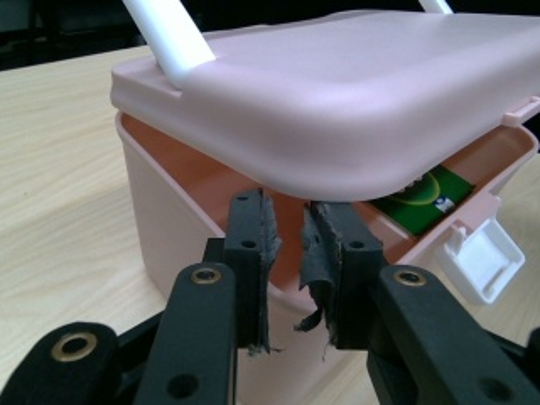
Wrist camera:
Q1. Guess how far the white latch located at (483,260) is from the lens.
A1. ~18.2cm

Q2. How far away from the viewer does point (493,59) sit?
A2. ~14.9cm

Q3. For this image, determine the depth of the lid located at (372,93).
A3. ~9.5cm

Q4. camera to point (56,43) distance pls
A4. ~111.7cm

Q5. How far off is point (248,83) from whoever took this picture?
A5. ~10.6cm

Q6. How much extra distance from the camera does point (294,100) have compared with point (421,309)?
A6. ~3.1cm

